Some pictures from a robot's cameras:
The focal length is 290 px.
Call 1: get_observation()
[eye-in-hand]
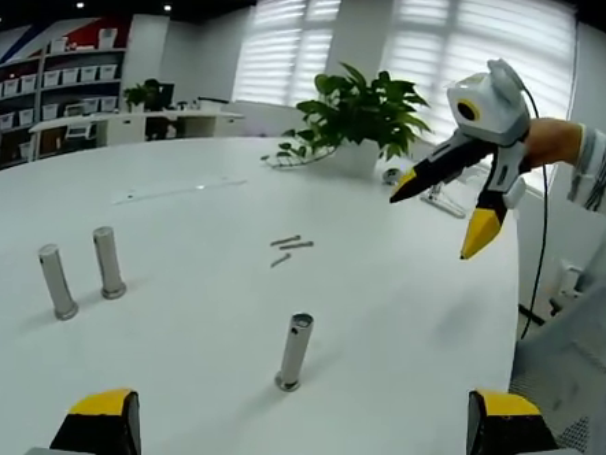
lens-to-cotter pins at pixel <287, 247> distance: 0.4 m
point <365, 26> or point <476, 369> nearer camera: Point <476, 369>
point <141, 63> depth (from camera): 3.9 m
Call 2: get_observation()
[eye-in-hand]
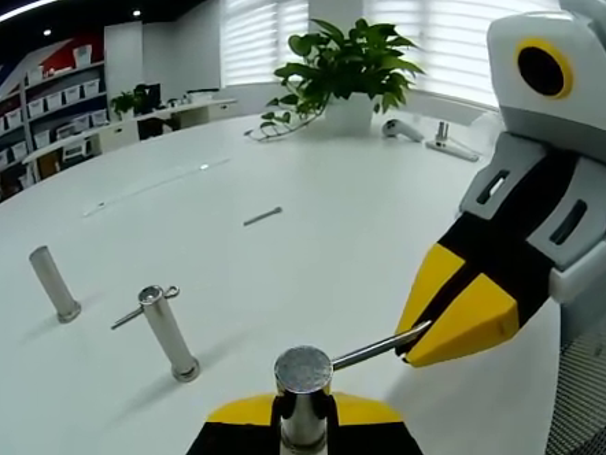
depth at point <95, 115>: 3.6 m
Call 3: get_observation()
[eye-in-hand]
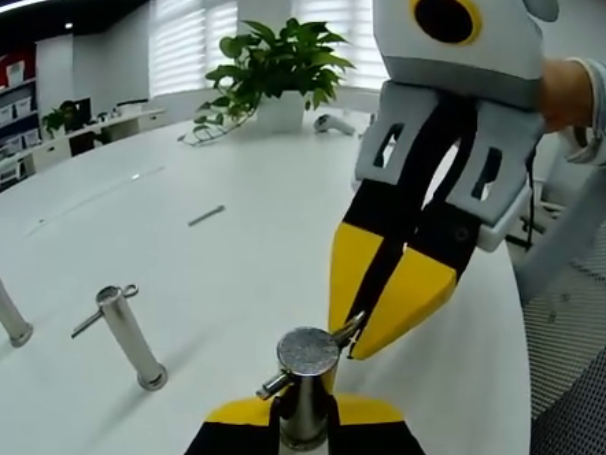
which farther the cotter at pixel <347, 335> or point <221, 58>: Point <221, 58>
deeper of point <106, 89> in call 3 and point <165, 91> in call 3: Point <106, 89> in call 3
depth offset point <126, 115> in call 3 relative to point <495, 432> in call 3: 2.6 m
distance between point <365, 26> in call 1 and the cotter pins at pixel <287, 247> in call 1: 3.0 m
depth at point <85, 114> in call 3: 2.5 m
